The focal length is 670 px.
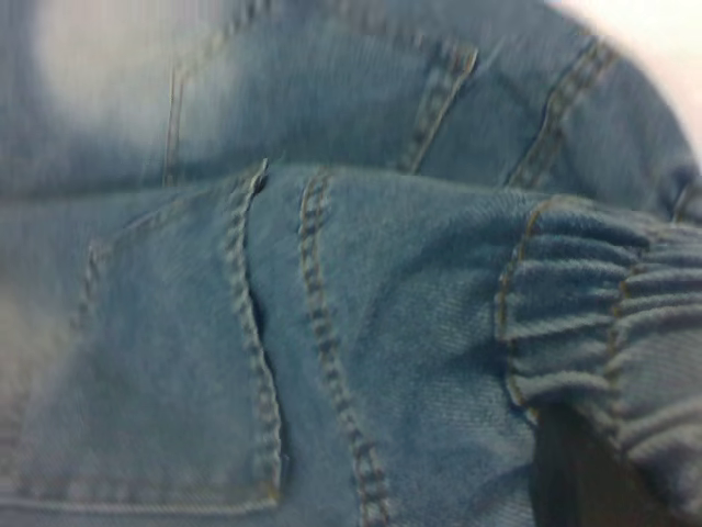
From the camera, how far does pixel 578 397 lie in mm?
120
